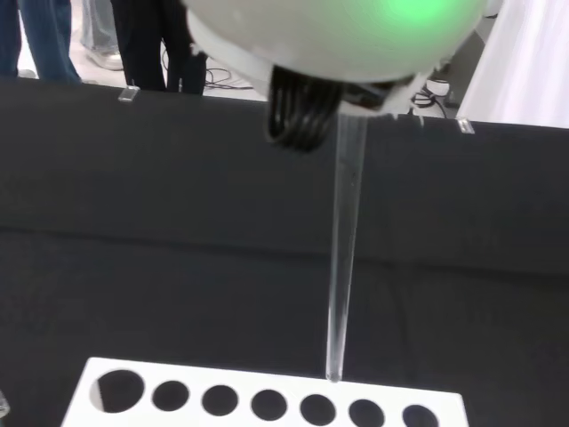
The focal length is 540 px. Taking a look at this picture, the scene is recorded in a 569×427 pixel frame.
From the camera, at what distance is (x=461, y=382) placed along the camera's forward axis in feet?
1.469

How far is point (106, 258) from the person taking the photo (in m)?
0.521

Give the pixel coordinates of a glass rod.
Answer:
(342, 258)

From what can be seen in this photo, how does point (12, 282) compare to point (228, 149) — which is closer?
point (12, 282)

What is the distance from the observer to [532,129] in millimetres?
828

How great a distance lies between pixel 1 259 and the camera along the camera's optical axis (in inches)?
19.94

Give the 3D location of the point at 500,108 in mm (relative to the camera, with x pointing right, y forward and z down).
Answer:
(602, 1541, -300)

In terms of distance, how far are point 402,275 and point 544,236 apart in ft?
0.636

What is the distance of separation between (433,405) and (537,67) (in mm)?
1347

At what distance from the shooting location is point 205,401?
322mm

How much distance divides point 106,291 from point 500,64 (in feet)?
4.451

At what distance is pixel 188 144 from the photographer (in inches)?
27.41

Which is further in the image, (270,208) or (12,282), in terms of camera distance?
(270,208)

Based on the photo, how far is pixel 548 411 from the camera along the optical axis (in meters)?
0.435

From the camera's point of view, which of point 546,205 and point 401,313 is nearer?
point 401,313

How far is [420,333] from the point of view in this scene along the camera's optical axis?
48.6 centimetres

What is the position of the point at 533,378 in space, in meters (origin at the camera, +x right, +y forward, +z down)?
(0.207, 0.459, 0.138)

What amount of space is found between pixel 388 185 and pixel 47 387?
1.417 ft
